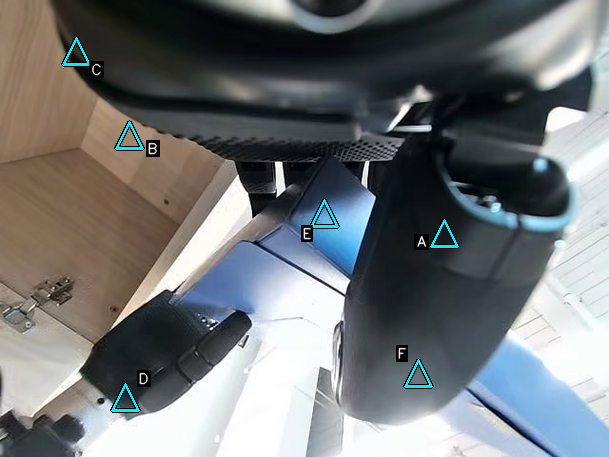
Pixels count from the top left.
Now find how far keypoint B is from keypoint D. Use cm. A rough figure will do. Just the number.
52
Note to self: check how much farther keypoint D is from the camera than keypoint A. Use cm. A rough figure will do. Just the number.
17
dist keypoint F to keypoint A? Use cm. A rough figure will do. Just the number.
3
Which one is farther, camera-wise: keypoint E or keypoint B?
keypoint B
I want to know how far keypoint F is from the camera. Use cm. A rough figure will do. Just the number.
6
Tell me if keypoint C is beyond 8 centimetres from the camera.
no
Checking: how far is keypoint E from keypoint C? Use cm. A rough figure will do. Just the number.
7
